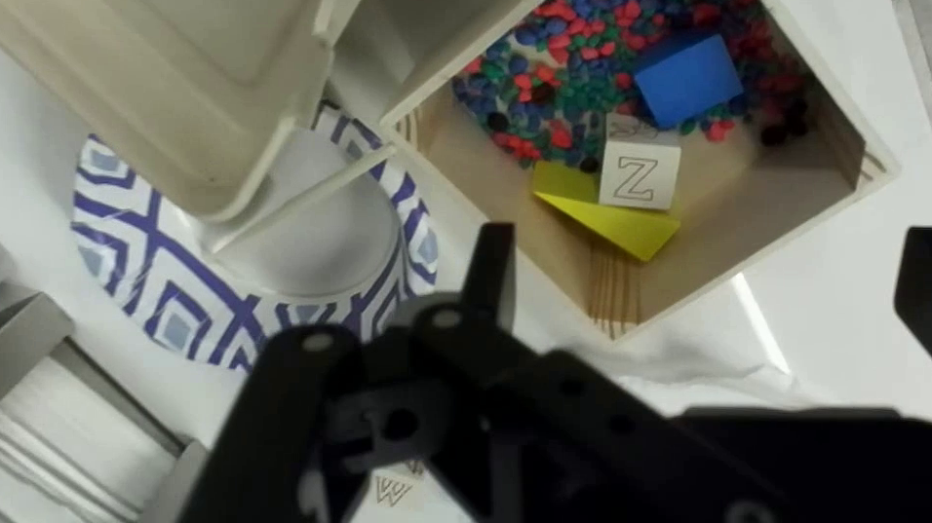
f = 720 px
The breadth of the blue block near 688,80 is about 4 centimetres.
The distance separating the yellow wedge block near 614,216 and the pale cube near 638,175 is roughly 2 centimetres.
